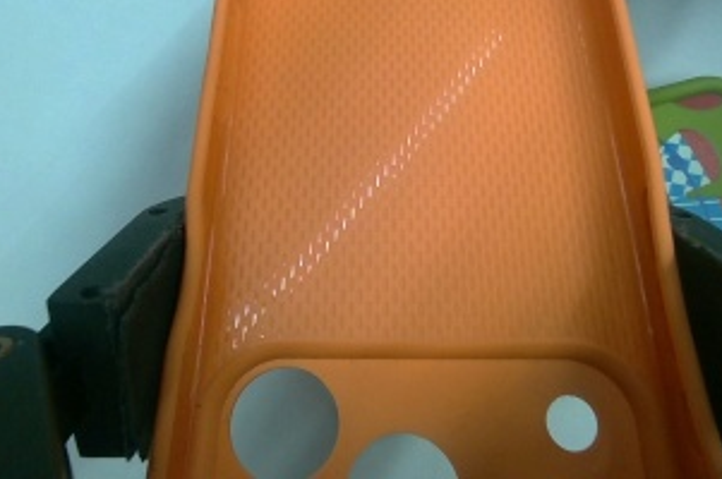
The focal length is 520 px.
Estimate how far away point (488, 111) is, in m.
0.090
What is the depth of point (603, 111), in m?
0.090
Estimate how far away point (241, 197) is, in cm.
8.4
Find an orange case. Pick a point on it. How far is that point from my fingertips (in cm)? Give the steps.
Where the fingertips would meet: at (409, 226), depth ≈ 11.4 cm
Orange case: at (432, 259), depth ≈ 8.0 cm
Ahead = object depth - fingertip depth = 8.0 - 11.4 = -3.4 cm
Right of the fingertips ≈ 0.1 cm
Down from the fingertips ≈ 0.3 cm
Distance = √(ahead² + right² + down²) = √((-3.4)² + 0.1² + 0.3²) = 3.4 cm
